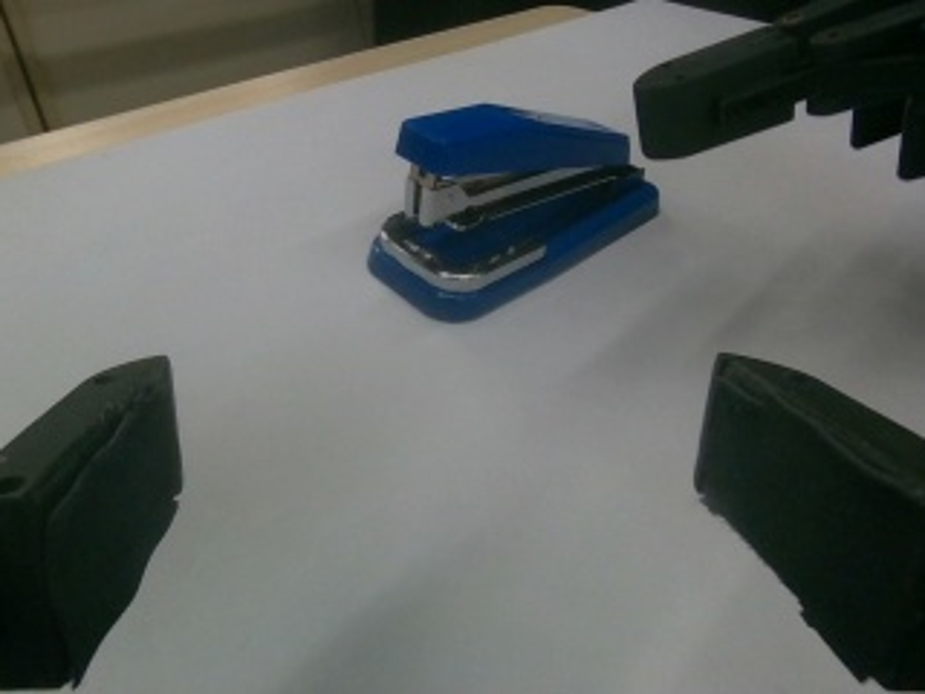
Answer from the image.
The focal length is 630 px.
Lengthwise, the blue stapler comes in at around 10.9 cm.
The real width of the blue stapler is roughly 7.2 cm.
